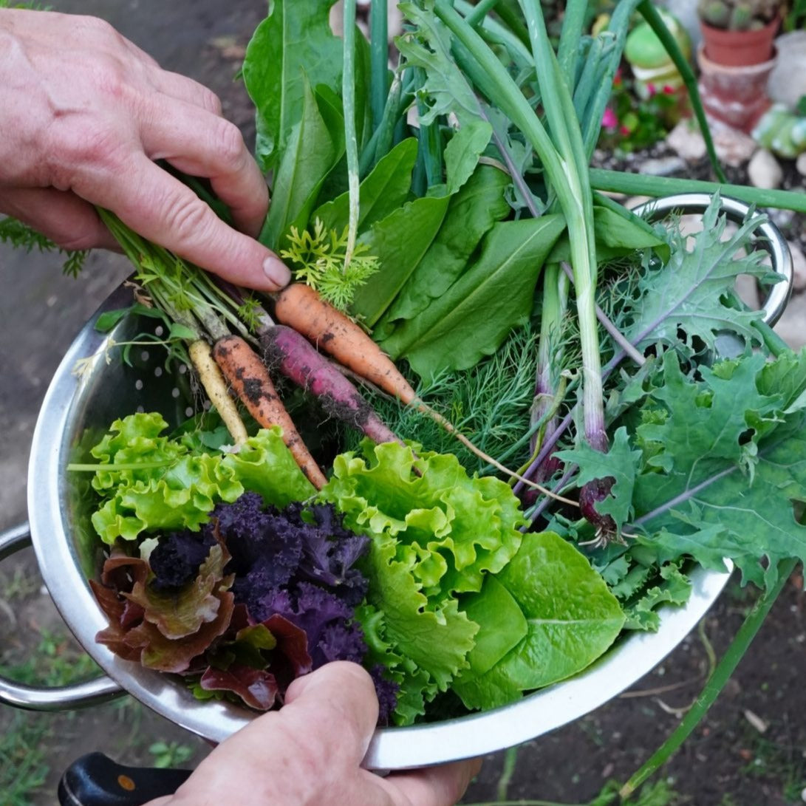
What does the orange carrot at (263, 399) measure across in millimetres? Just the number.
15
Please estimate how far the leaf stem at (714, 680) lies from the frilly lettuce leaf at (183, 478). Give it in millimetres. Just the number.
231
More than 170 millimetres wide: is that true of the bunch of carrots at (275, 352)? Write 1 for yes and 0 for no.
0
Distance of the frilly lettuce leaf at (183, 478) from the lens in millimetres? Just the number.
538
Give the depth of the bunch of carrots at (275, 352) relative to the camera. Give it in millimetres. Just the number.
590
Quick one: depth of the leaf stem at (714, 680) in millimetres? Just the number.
534
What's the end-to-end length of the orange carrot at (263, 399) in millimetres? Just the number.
79
